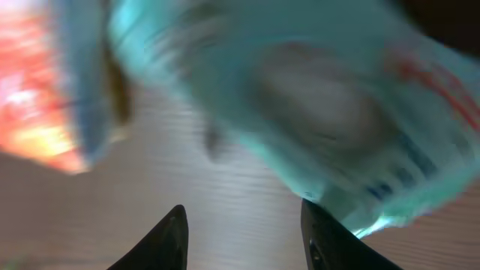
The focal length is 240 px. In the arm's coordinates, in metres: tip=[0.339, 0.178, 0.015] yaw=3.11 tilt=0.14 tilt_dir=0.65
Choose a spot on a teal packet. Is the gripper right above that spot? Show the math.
Teal packet: at (322, 112)
Spot straight below the gripper: (244, 178)
Gap right in the picture ≈ 0.031 m
Gap up in the picture ≈ 0.037 m
Picture right, in the arm's axes = (cos(yaw), sin(yaw)) = (cos(3.11), sin(3.11)) = (-1.000, 0.032)
Picture up, in the arm's axes = (-sin(yaw), cos(yaw)) = (-0.032, -1.000)
Move = gap right · picture right + gap up · picture up = 0.031 · (-1.000, 0.032) + 0.037 · (-0.032, -1.000) = (-0.032, -0.036) m
Target = tip + move = (0.339, 0.178) + (-0.032, -0.036) = (0.307, 0.142) m
Length of the move = √((-0.032)² + (-0.036)²) = 0.048 m
Lined up (within 0.02 m)? 0.048 ≥ 0.02, so no
